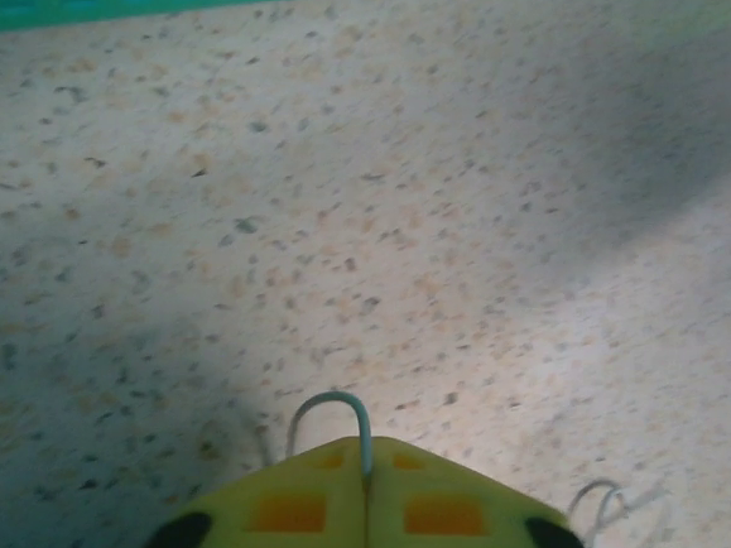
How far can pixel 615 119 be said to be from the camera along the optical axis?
20.1 centimetres

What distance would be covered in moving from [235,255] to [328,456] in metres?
0.055

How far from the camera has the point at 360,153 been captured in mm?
138

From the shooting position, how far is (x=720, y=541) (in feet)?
0.626

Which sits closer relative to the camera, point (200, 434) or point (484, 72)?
point (200, 434)

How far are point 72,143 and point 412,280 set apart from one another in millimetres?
89

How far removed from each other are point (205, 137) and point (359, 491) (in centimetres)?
8.8

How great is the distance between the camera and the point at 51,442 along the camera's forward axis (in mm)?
93

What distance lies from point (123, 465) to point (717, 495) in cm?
22.0

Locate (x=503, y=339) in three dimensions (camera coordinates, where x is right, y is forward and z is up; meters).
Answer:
(0.043, 0.153, -0.020)

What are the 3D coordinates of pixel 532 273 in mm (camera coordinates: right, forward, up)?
(55, 163, 0)

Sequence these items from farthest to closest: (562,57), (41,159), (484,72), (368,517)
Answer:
(562,57) > (484,72) > (41,159) > (368,517)

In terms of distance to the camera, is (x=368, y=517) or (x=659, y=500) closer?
(x=368, y=517)

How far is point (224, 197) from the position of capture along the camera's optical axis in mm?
117

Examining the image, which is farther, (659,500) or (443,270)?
(659,500)

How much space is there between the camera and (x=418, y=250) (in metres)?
0.142

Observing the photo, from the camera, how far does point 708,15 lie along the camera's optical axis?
255 mm

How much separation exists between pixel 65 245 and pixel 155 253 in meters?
0.018

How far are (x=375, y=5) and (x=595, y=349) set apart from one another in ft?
0.443

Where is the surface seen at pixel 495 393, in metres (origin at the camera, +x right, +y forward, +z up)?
(0.039, 0.148, -0.036)

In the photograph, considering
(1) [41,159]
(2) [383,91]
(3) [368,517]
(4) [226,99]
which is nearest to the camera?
(3) [368,517]

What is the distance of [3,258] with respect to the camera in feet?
0.309

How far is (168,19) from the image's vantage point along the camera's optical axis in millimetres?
117
